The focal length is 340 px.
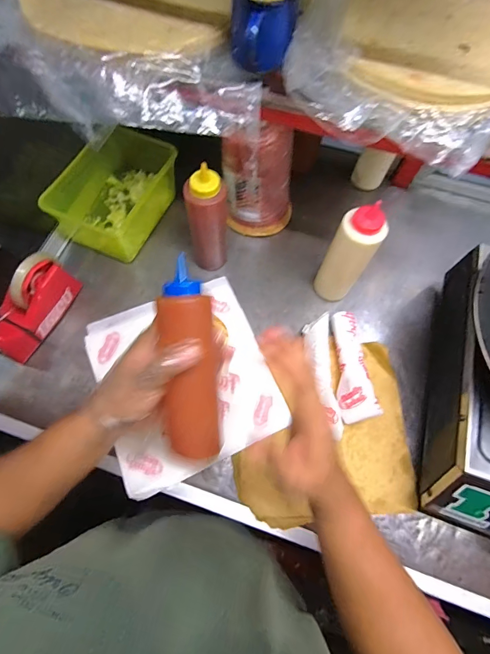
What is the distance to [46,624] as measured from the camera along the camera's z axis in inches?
8.40

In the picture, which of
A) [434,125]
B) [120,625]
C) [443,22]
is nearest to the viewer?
[120,625]

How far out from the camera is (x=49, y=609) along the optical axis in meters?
0.22

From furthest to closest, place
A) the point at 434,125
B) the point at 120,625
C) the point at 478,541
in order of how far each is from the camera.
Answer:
the point at 478,541 → the point at 434,125 → the point at 120,625

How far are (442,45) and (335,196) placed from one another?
1.199ft

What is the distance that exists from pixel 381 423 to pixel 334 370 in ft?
0.33

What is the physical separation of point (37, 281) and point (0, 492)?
0.30m

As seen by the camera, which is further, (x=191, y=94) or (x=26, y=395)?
(x=26, y=395)

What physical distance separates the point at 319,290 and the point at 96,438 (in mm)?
421

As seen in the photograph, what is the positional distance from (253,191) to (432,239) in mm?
381

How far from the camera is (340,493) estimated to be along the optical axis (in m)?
0.32

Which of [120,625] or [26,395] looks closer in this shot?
[120,625]

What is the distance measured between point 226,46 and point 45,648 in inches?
21.36

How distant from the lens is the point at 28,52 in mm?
350

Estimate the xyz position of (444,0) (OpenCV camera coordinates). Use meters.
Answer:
(0.234, -0.383, 0.391)

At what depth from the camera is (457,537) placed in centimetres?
48.6

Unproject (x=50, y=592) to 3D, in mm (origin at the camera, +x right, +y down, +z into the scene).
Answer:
(-135, 182, 236)

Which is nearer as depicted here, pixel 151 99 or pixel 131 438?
pixel 151 99

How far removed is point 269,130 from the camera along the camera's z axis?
1.546ft

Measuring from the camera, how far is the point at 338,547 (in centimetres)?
32.3

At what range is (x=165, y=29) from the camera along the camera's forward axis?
1.190ft

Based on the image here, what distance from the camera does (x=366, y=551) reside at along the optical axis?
1.064 feet

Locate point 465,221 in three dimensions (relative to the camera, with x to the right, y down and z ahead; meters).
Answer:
(0.444, -0.213, 0.689)
